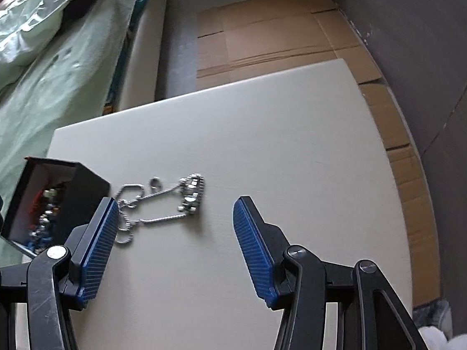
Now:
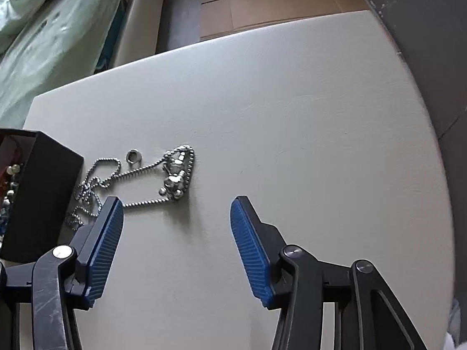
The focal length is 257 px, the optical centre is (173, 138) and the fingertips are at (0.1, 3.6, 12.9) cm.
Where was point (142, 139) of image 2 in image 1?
[162, 168]
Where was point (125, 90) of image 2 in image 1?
[146, 126]
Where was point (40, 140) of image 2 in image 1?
[79, 169]
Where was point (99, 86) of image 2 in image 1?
[121, 124]
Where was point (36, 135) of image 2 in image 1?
[76, 165]
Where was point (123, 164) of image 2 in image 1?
[147, 189]
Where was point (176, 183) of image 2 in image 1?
[191, 202]
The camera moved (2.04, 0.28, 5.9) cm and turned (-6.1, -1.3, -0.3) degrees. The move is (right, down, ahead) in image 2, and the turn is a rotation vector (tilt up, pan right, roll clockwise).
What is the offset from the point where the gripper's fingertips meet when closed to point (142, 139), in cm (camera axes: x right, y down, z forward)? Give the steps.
Match in image 1: (162, 168)
Lens distortion: small
Without the rotation = (162, 168) rotated by (6.1, 1.3, 0.3) degrees = (168, 140)
Disparity in x = 168 - 142 = 26 px
Pixels from centre = 168 - 173 = -5 px
Depth = (focal length * move right - pixels from centre * move ahead) / disparity = (257 * 2.04 - (-5) * 5.9) / 26 = (524.28 - (-29.5)) / 26 = 553.78 / 26 = 21.3 cm
Right of the camera = (x - centre x) * depth / focal length = (142 - 173) * 21.3 / 257 = -2.6 cm
Down from the camera = (y - centre y) * depth / focal length = (139 - 138) * 21.3 / 257 = 0.1 cm
From the fingertips = (right, down, depth) - fingertips = (-2.6, 0.1, 21.3) - (0.1, 3.6, 12.9) = (-2.7, -3.5, 8.4) cm
Between the fingers? no
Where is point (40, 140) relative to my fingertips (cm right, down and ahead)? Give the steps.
Match in image 1: (79, 169)
Lens distortion: too large to triangulate
Depth by eye ≈ 19.3 cm
Right of the camera ≈ -11.1 cm
Down from the camera ≈ 0.2 cm
From the fingertips = (right, down, depth) - fingertips = (-11.1, 0.2, 19.3) - (0.1, 3.6, 12.9) = (-11.2, -3.4, 6.4) cm
Between the fingers? no
